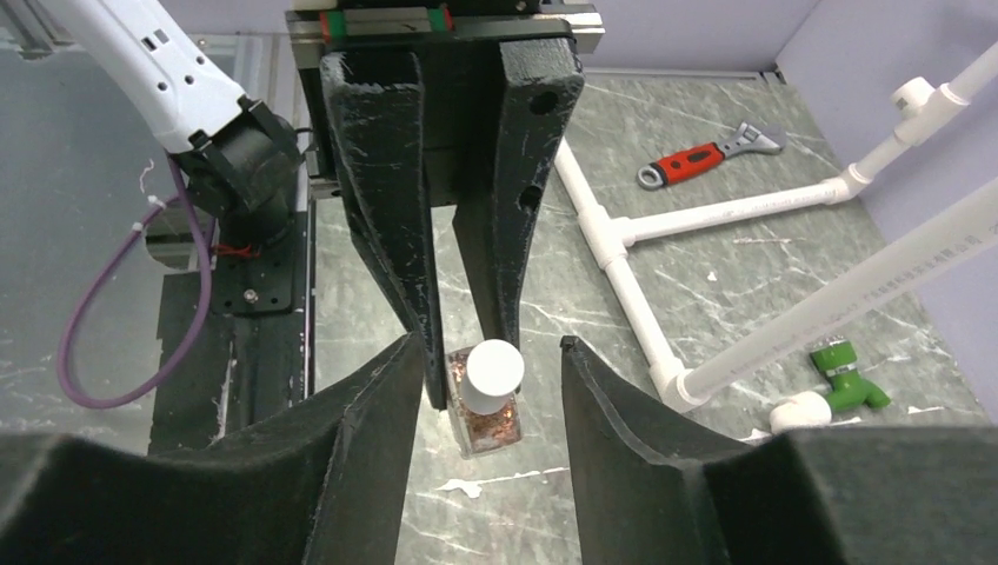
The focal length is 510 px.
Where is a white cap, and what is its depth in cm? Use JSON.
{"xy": [493, 373], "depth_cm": 13.6}
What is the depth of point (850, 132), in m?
0.71
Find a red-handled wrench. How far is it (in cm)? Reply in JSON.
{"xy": [677, 167], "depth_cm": 65.2}
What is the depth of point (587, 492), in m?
0.10
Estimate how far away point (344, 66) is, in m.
0.12
